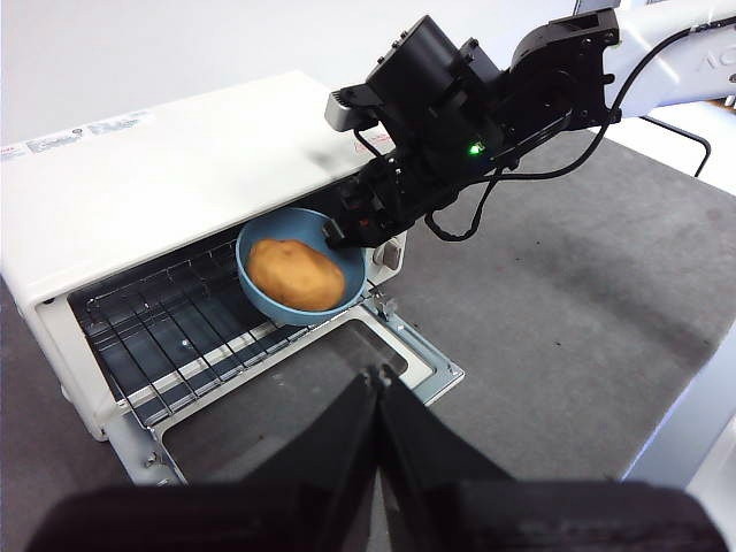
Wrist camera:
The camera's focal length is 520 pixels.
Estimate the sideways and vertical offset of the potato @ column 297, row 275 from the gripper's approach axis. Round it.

Left 3 inches, down 4 inches

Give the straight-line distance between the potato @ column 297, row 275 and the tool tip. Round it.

14 inches

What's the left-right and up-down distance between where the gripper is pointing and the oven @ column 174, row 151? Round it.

Left 7 inches, up 0 inches

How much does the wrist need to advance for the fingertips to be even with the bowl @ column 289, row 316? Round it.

12 inches

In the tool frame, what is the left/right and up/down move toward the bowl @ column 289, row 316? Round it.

Left 3 inches, down 5 inches

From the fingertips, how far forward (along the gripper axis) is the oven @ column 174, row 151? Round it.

15 inches

